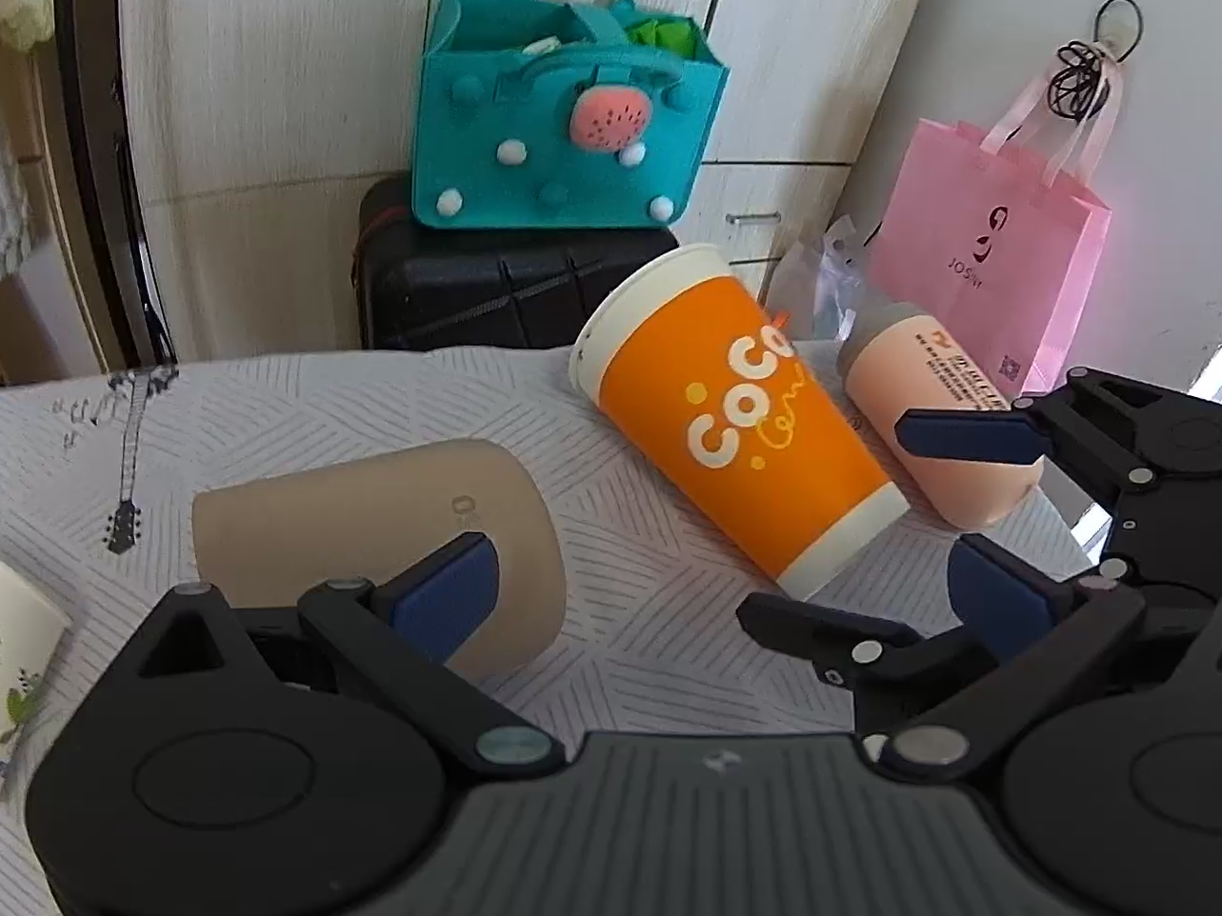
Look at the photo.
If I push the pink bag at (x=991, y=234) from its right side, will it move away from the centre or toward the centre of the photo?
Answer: toward the centre
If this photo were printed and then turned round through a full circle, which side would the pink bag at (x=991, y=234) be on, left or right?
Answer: right
